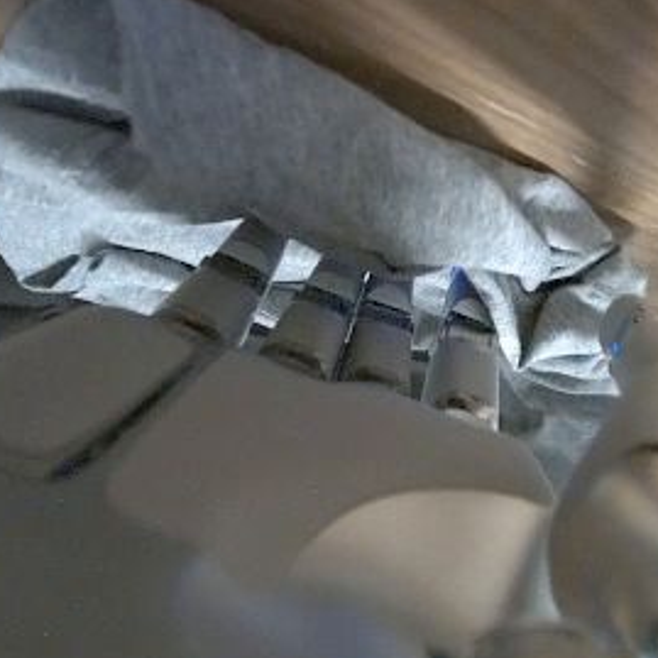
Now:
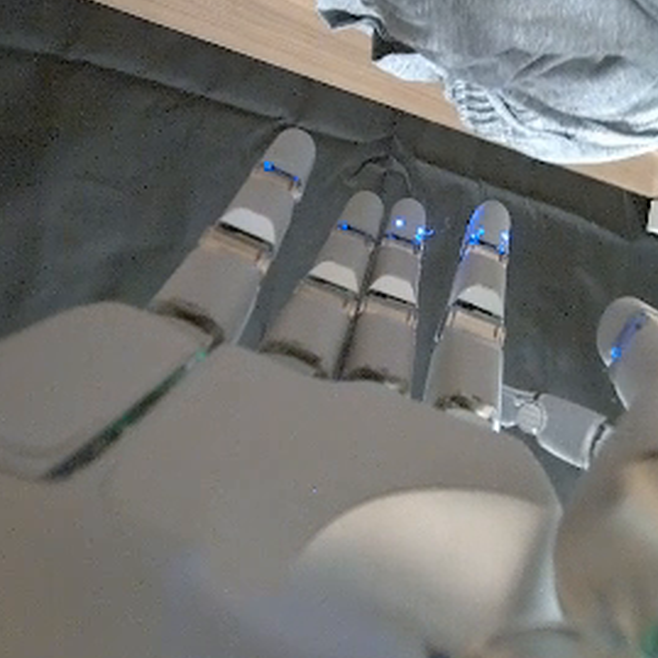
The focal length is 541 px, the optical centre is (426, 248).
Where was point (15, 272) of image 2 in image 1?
out of view
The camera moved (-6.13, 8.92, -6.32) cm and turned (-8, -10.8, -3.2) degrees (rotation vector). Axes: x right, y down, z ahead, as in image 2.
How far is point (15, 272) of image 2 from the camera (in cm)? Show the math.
Same point in image 1: out of view, so can't triangulate
Depth by eye ~ 44.3 cm
